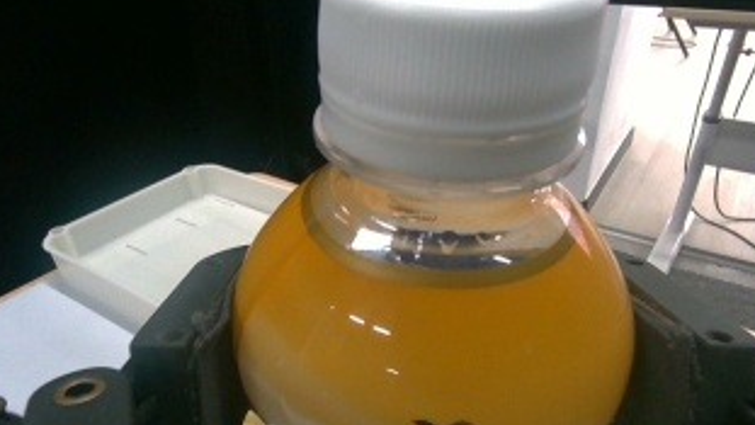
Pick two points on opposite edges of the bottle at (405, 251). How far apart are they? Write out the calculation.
True span ≈ 5.5 cm
Opposite edges: (251, 251), (610, 251)
Apparent span = 610 − 251 = 359 px
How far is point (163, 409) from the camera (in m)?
0.071
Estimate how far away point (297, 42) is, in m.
1.439
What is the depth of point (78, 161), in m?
1.233
